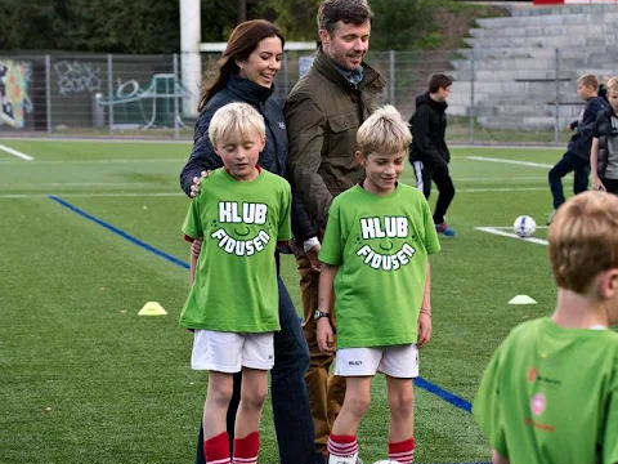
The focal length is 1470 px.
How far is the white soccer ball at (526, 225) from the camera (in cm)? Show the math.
Edges: (513, 226), (536, 226)
Real size: about 26.3 cm
Size in the image = 536 - 513 = 23 px
Depth = focal length * real size / size in the image = 1470 * 26.3 / 23 = 1680.9 cm
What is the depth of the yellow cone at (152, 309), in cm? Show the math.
Edges: (137, 313), (167, 312)
Real size: about 22.4 cm
Size in the image = sqrt((167 - 137)^2 + (313 - 312)^2) = 30 px
Depth = focal length * real size / size in the image = 1470 * 22.4 / 30 = 1097.6 cm
